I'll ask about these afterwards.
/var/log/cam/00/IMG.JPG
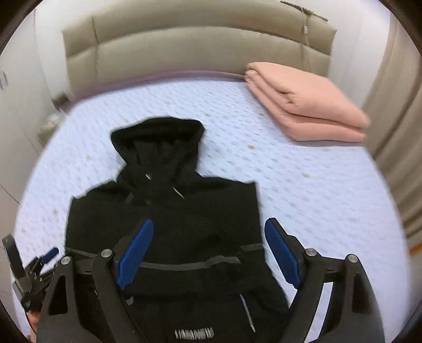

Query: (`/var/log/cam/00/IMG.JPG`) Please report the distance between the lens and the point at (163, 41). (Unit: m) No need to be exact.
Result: 0.64 meters
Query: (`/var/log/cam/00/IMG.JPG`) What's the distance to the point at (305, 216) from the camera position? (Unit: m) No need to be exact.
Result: 0.39 meters
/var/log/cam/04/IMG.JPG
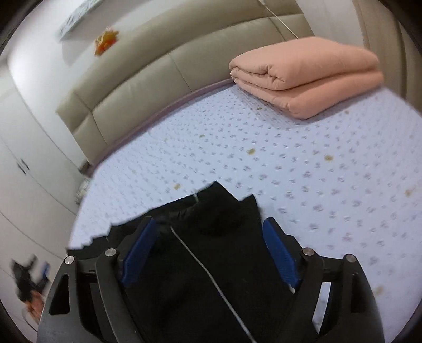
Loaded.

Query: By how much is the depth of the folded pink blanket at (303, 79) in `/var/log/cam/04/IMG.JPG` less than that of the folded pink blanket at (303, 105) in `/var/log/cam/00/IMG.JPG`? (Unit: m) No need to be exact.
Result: 0.13 meters
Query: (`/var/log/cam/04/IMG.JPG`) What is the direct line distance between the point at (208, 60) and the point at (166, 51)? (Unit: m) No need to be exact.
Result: 0.25 meters
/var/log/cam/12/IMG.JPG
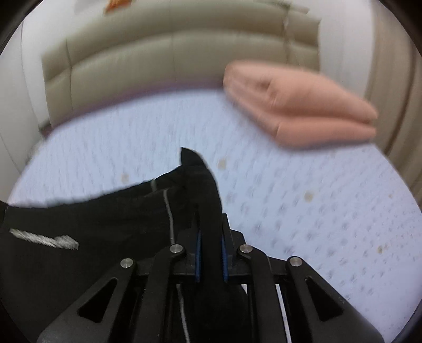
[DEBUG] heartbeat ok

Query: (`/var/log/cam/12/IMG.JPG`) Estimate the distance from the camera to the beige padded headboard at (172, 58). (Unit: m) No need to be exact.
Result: 0.64 meters
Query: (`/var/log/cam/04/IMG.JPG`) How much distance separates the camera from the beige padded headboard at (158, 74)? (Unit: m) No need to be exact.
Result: 0.75 meters
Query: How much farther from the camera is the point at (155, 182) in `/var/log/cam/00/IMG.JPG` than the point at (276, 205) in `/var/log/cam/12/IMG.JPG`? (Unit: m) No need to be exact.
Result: 0.13 meters
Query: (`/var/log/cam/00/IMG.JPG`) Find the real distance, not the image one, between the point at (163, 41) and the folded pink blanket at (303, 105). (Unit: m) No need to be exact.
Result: 0.79 meters
